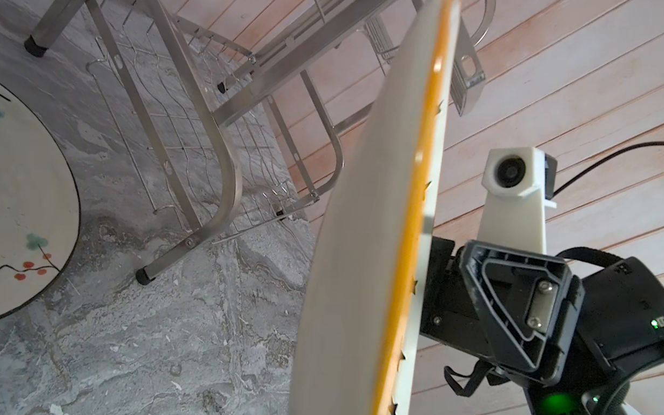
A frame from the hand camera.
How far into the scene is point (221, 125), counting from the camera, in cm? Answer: 28.4
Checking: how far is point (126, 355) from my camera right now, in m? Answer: 0.294
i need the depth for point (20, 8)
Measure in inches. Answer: 13.8
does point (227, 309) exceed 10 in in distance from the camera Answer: yes
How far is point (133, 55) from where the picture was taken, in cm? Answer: 46.9
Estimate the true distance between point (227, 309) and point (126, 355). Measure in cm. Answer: 13.9
